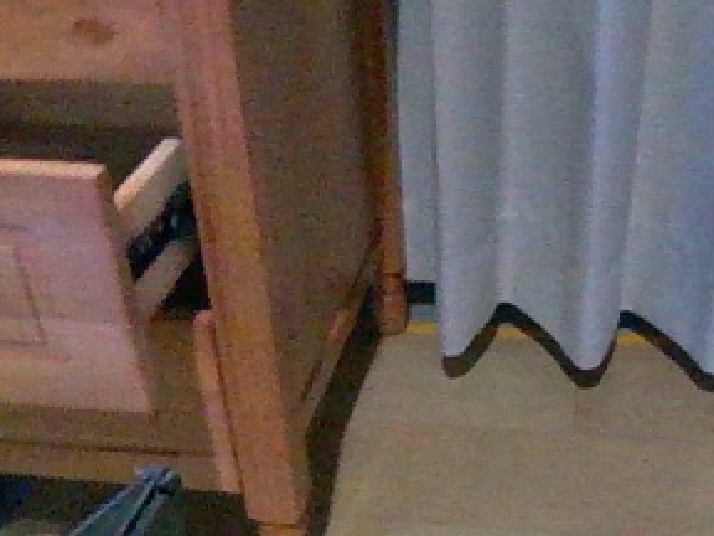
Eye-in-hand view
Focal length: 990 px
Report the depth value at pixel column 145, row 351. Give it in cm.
About 60.8 cm.
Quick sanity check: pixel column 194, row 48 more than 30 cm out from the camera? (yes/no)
Yes
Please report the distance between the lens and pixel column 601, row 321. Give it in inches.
Somewhere near 36.6 in.
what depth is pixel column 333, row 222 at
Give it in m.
Estimated at 0.734 m.
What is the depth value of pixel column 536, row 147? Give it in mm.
Maybe 885 mm.
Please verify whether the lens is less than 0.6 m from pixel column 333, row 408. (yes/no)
No
